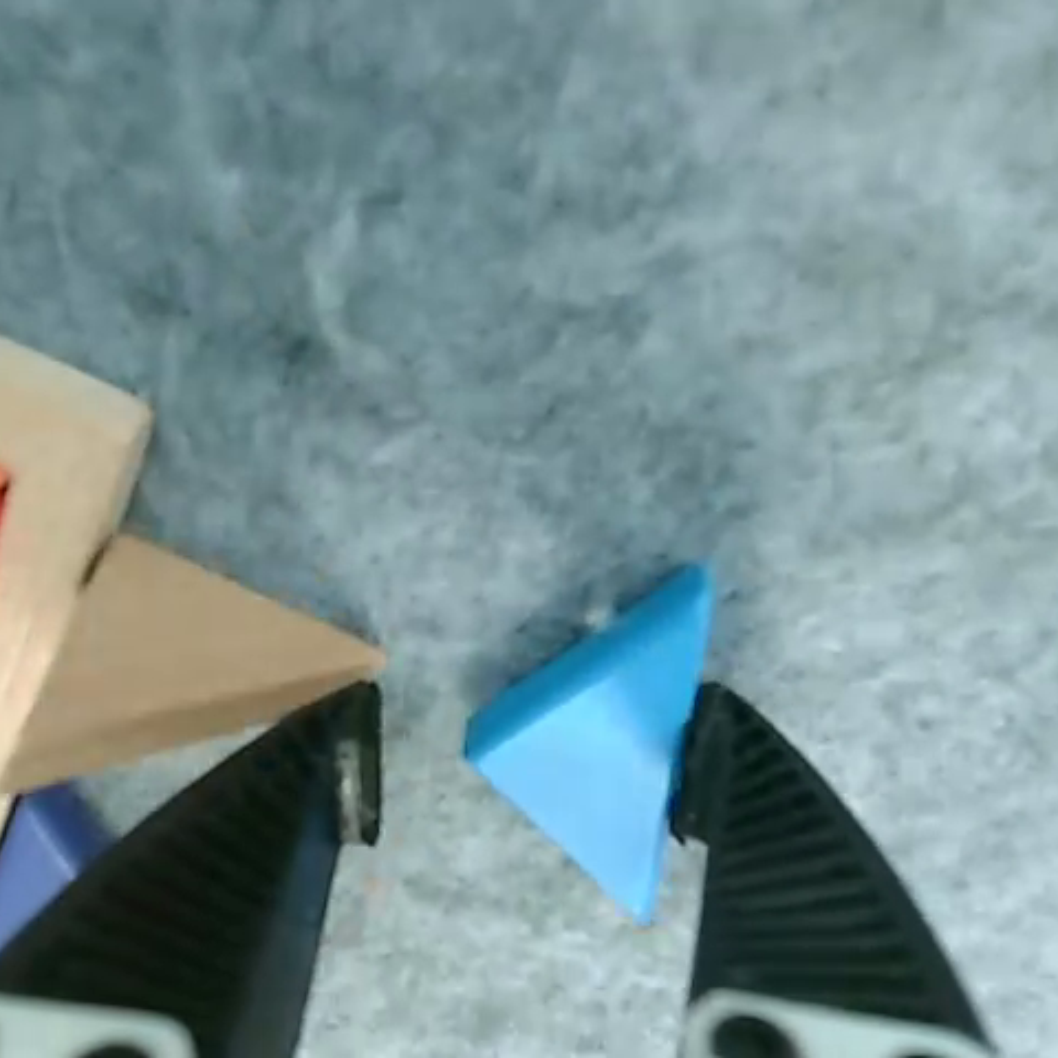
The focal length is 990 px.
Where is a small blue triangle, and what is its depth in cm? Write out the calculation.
Position in the image: (598, 715)
Edges: (482, 706), (681, 746)
Size in the image = √((681 - 482)² + (746 - 706)²) = 203 px
Physical size ≈ 2.3 cm
Distance from the camera = focal length · physical size / size in the image = 990 · 2.3 / 203 = 11.2 cm
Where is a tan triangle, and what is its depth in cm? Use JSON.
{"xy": [166, 653], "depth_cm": 10.8}
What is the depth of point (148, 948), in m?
0.08
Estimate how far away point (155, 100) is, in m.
0.09
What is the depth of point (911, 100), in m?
0.09
